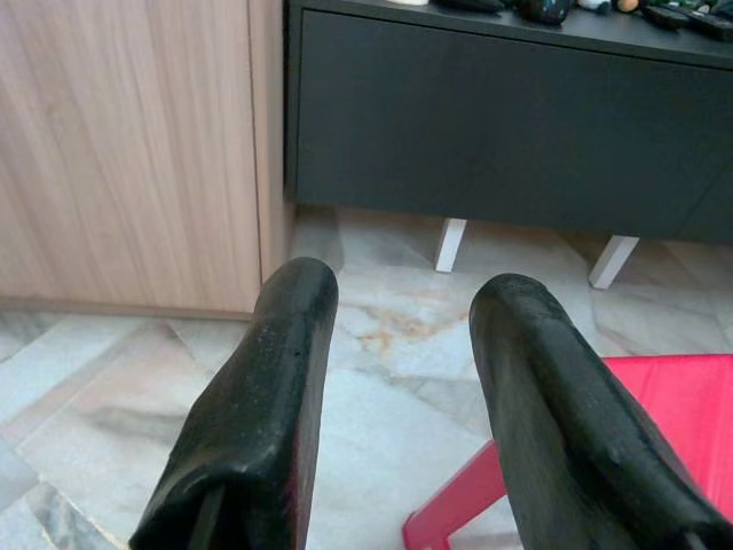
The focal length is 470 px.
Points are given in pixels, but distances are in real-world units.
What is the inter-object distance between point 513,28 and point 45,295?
2.829 ft

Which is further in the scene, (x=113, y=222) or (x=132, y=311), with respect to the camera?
(x=132, y=311)

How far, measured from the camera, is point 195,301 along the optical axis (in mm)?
796

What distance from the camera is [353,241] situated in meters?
1.163

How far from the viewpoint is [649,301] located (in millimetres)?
1126

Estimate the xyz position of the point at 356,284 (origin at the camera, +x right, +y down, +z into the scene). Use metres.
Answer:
(-0.023, 0.026, 1.048)

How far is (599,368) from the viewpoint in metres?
0.068

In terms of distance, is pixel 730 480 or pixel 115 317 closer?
pixel 730 480

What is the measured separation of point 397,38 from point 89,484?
2.563 feet

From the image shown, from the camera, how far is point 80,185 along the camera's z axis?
0.635 meters

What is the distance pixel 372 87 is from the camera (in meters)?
0.724

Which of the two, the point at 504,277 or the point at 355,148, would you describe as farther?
the point at 355,148

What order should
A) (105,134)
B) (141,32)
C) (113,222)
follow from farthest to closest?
(113,222), (105,134), (141,32)

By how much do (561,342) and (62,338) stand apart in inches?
37.59

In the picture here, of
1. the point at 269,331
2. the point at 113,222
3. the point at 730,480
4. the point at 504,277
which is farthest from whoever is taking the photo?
the point at 113,222

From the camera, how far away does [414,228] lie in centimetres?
123.0

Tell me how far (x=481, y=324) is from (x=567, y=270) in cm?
118.2

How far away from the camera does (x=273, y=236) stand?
2.432 feet

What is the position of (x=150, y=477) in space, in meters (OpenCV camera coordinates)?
(-0.317, 0.299, 0.675)

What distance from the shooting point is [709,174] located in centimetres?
84.3

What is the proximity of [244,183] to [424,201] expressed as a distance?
358 millimetres

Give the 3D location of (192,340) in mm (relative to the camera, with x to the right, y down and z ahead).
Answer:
(-324, 126, 861)

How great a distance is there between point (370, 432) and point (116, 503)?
0.385m
